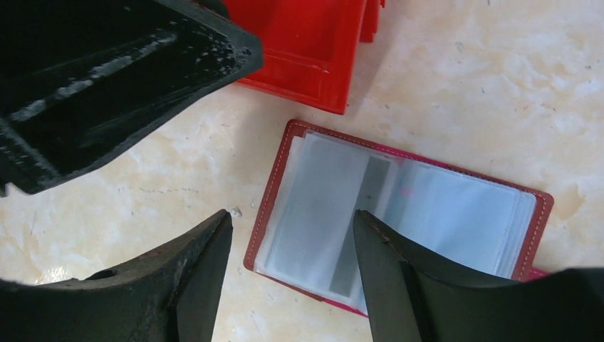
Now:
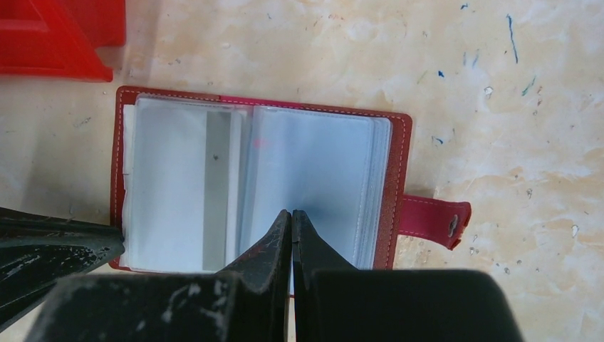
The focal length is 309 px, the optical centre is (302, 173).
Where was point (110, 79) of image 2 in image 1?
[342, 111]
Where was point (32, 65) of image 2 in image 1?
[289, 88]
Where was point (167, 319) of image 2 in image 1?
on the gripper
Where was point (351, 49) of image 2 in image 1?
[555, 139]
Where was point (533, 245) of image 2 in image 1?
out of view
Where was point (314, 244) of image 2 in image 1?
on the gripper
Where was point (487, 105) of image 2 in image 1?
out of view
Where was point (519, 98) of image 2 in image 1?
out of view
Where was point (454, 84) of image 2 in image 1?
out of view
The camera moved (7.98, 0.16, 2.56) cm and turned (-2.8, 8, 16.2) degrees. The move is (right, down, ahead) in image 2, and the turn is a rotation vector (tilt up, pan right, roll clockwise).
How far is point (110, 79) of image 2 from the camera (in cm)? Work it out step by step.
In image 1: (342, 111)
Lens distortion: small
With the camera's turn undone = (342, 111) rotated by (2.8, -8, -16.2) degrees = (278, 93)
Parallax in x = 278 - 110 = 168 px
Pixels from centre = 278 - 302 = -24 px
Depth = (focal length * move right - pixels from centre * move ahead) / parallax = (309 * 7.98 - (-24) * 2.56) / 168 = (2465.82 - (-61.44)) / 168 = 2527.26 / 168 = 15.0 cm
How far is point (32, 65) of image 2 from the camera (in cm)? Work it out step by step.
In image 1: (289, 88)
Lens distortion: small
With the camera's turn undone = (289, 88) rotated by (2.8, -8, -16.2) degrees = (219, 83)
Parallax in x = 219 - 32 = 187 px
Pixels from centre = 219 - 302 = -83 px
Depth = (focal length * move right - pixels from centre * move ahead) / parallax = (309 * 7.98 - (-83) * 2.56) / 187 = (2465.82 - (-212.48)) / 187 = 2678.3 / 187 = 14.3 cm
